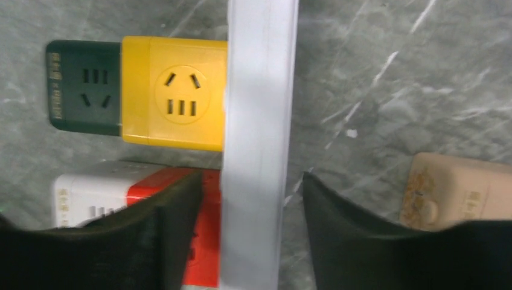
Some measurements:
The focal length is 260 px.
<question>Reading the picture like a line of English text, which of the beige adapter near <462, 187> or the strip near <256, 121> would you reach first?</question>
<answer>the strip</answer>
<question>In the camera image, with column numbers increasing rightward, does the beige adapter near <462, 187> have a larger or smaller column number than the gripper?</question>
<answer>larger</answer>
